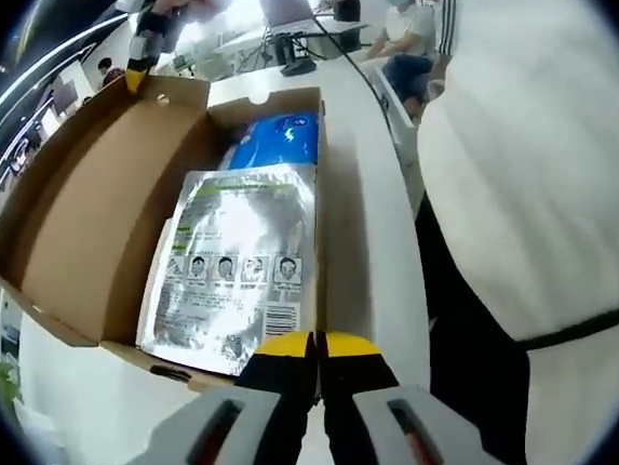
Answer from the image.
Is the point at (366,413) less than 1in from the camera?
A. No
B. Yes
A. No

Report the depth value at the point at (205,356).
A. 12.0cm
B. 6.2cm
A. 12.0cm

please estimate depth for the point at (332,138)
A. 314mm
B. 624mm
A. 314mm

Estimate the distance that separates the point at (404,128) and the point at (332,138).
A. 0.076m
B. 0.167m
B. 0.167m

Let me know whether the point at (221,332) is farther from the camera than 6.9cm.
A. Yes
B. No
A. Yes

